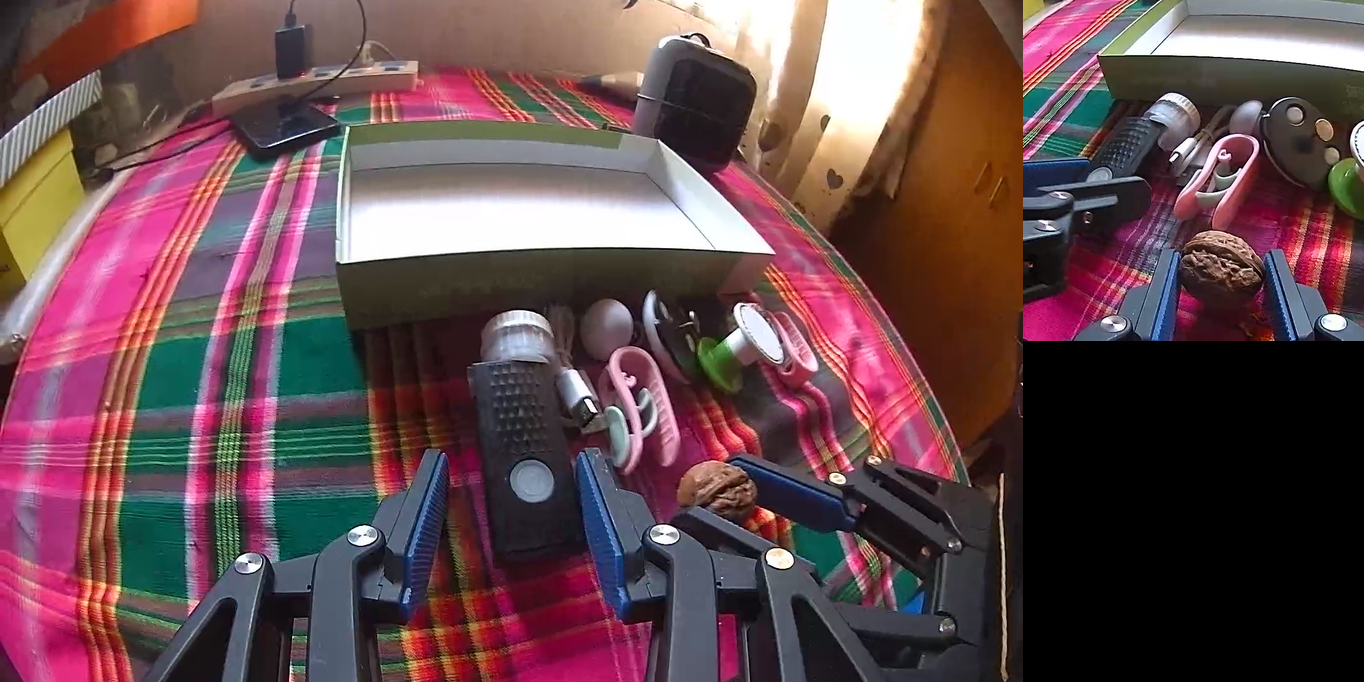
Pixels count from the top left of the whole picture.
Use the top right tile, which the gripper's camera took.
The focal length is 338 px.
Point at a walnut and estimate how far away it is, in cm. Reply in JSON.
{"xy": [1222, 265], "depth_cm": 10.7}
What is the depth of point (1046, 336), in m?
0.12
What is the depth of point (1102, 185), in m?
0.12
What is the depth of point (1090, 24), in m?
0.35
